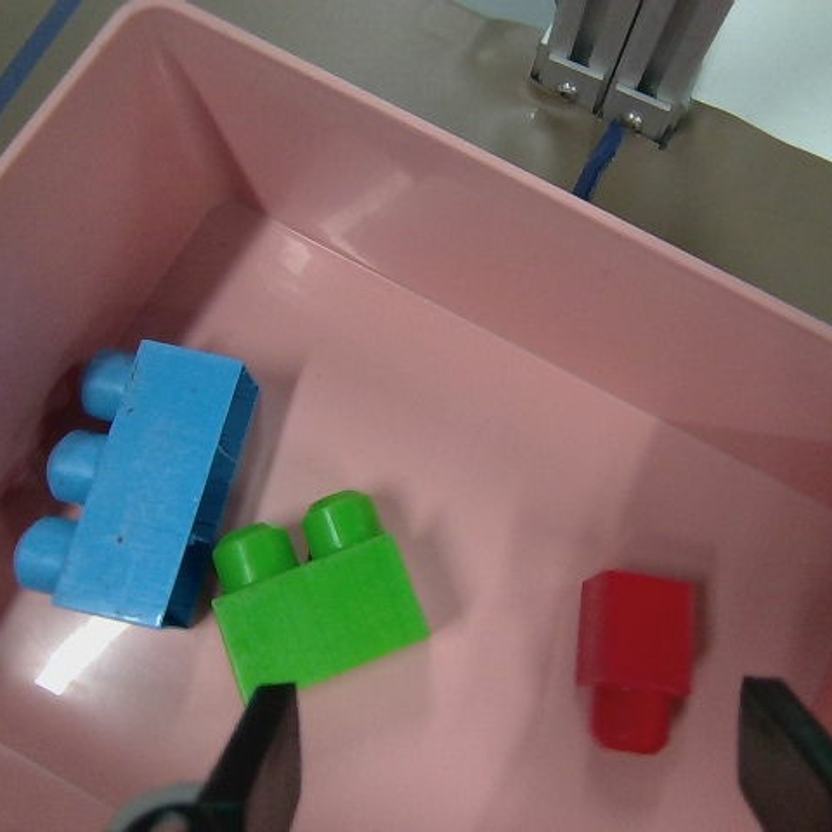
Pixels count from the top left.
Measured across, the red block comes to 40 mm.
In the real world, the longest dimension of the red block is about 60 mm.
